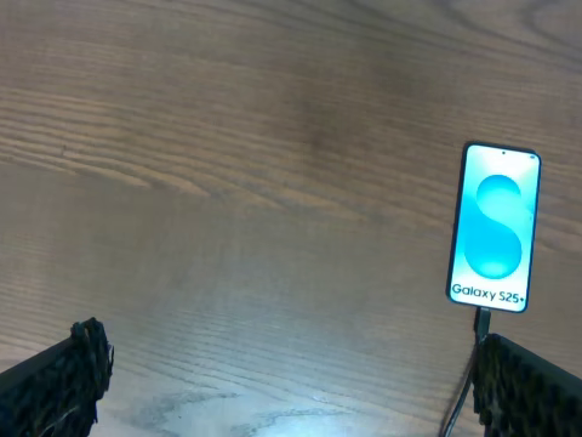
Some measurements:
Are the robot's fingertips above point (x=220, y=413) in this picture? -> yes
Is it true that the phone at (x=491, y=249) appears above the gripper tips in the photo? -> yes
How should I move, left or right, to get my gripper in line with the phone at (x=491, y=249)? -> right
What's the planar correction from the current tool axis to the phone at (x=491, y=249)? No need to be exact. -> right by 19 centimeters, down by 12 centimeters
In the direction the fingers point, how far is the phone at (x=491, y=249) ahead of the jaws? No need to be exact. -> 25 centimeters
